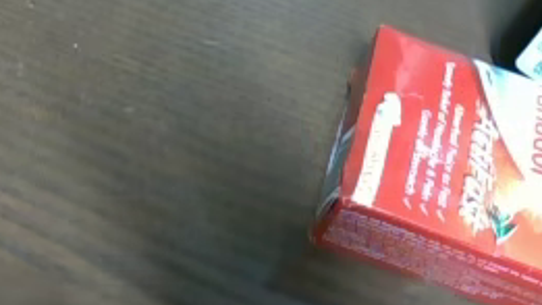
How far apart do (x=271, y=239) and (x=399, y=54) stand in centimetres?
7.2

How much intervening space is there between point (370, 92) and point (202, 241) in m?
0.069

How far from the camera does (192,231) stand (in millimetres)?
207

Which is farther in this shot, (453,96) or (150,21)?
(150,21)

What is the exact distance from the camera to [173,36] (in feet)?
0.800

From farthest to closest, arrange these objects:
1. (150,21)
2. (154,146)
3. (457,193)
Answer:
1. (150,21)
2. (154,146)
3. (457,193)

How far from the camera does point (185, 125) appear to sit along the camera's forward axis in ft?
0.740

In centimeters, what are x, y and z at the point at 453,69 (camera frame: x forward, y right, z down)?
(21.9, 5.8, -2.7)

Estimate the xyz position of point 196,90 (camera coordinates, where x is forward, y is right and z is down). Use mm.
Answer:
(234, -26, -22)

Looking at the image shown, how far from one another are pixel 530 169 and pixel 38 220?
148 millimetres

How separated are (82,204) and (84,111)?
0.034 meters

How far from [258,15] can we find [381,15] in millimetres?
51

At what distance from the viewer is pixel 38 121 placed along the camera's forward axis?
214mm

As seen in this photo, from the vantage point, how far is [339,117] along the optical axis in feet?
0.795

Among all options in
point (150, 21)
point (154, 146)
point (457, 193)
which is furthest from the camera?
point (150, 21)

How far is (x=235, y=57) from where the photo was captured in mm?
246

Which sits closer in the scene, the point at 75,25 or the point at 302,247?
the point at 302,247

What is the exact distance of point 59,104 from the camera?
219mm

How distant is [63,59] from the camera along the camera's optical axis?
229 mm

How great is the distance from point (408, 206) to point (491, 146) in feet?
0.119

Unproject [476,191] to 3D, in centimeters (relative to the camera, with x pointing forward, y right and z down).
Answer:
(19.8, 5.9, 1.1)

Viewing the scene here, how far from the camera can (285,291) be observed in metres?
0.204

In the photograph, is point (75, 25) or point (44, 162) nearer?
point (44, 162)
